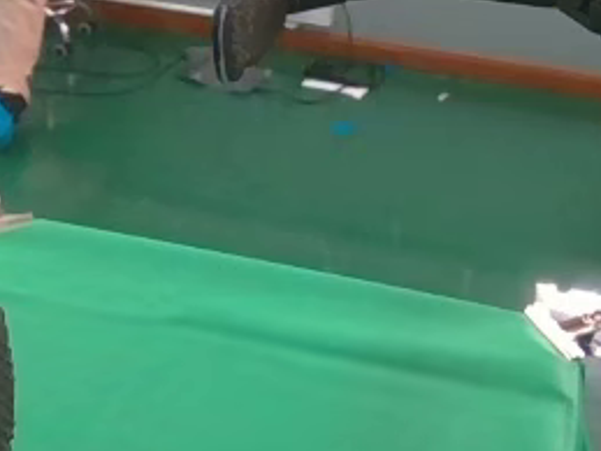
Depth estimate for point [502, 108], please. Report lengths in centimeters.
311.8 cm
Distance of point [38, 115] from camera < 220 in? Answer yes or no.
yes
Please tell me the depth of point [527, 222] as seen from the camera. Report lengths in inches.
99.3 in
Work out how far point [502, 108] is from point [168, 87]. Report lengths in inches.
40.4 in
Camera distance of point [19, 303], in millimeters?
843 mm
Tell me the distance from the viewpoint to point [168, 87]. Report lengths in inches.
124.1 in
